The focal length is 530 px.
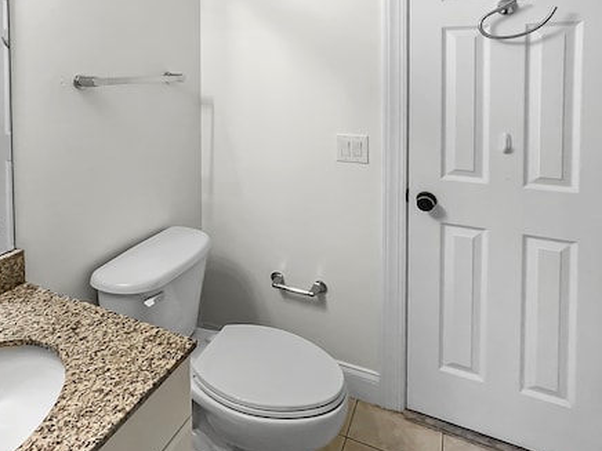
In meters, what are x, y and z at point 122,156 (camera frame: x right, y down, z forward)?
(-0.61, -0.24, 1.75)

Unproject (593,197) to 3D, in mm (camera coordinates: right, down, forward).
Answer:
(874, -83, 1690)

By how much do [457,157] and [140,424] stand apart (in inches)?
53.9

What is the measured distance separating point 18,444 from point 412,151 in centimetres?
149

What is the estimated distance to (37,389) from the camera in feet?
3.24

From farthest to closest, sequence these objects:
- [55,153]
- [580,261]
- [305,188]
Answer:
[305,188]
[580,261]
[55,153]

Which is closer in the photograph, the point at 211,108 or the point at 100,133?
the point at 100,133

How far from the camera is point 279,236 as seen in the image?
7.12 feet

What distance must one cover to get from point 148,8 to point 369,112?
33.9 inches

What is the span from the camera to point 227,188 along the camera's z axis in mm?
2226

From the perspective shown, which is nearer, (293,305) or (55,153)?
(55,153)

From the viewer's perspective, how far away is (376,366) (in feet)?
6.88

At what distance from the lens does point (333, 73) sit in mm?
1950

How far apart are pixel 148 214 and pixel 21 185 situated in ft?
1.91

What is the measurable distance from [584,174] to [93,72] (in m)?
1.53

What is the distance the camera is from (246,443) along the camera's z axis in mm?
1468

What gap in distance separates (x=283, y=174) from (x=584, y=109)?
3.36 feet

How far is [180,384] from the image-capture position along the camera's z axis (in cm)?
103

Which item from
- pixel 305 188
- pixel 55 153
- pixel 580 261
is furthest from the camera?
pixel 305 188

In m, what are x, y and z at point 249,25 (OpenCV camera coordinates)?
(-0.21, -0.78, 2.06)

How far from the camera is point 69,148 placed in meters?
1.51

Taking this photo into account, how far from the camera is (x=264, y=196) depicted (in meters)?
2.16

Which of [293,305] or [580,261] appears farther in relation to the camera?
[293,305]
